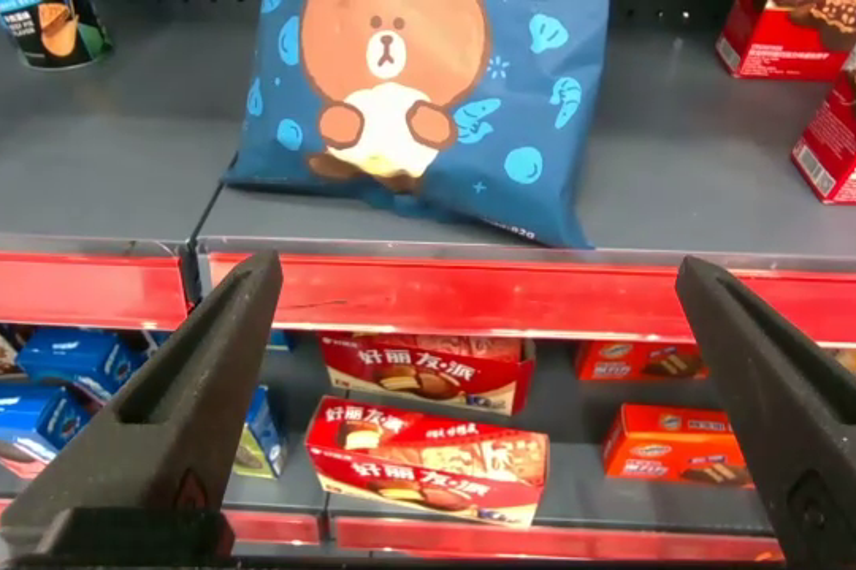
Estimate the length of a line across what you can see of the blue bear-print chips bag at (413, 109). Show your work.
True size ~ 15.4 cm
Endpoints: (248, 96), (588, 124)
Apparent size = sqrt((588 - 248)**2 + (124 - 96)**2) = 341 px
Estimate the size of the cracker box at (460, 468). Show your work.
True size ~ 22.7 cm
Endpoints: (306, 441), (545, 483)
Apparent size = sqrt((545 - 306)**2 + (483 - 441)**2) = 243 px
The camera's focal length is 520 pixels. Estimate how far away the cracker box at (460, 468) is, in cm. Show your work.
Distance from the camera = focal length * true size / apparent size = 520 * 22.7 / 243 = 48.6 cm
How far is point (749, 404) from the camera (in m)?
0.092
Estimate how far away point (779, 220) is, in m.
0.271
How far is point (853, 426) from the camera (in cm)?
7.4
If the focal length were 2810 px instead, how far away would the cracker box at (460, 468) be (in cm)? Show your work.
Distance from the camera = focal length * true size / apparent size = 2810 * 22.7 / 243 = 262.5 cm
